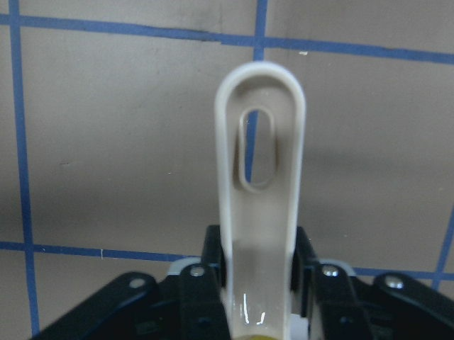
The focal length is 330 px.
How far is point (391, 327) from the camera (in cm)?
10.3
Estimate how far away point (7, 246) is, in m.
0.38
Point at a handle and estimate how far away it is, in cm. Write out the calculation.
Location: (259, 214)
Opposite edges: (219, 199), (297, 201)
Size in pixels = √((297 − 219)² + (201 − 199)²) = 78 px
Physical size ≈ 3.3 cm
Depth = focal length × physical size / size in pixels = 330 × 3.3 / 78 = 14.0 cm
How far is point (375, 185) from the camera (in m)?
0.36
